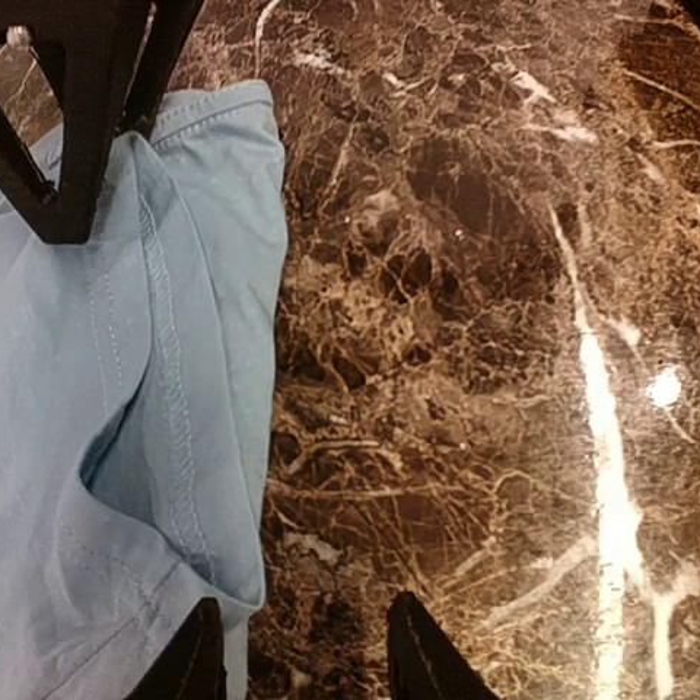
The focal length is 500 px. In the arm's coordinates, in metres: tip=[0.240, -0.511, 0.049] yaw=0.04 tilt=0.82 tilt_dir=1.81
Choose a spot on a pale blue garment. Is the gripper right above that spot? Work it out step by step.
Pale blue garment: at (18, 371)
Spot straight below the gripper: (331, 599)
Error right in the picture ≈ -0.093 m
Error up in the picture ≈ 0.065 m
Picture right, in the arm's axes = (cos(yaw), sin(yaw)) = (cos(0.04), sin(0.04)) = (0.999, 0.040)
Picture up, in the arm's axes = (-sin(yaw), cos(yaw)) = (-0.040, 0.999)
Move = error right · picture right + error up · picture up = -0.093 · (0.999, 0.040) + 0.065 · (-0.040, 0.999) = (-0.096, 0.061) m
New position = tip + move = (0.240, -0.511) + (-0.096, 0.061) = (0.144, -0.450) m
Distance to move = √((-0.096)² + 0.061²) = 0.114 m
Lined up (within 0.02 m)? 0.114 ≥ 0.02, so no
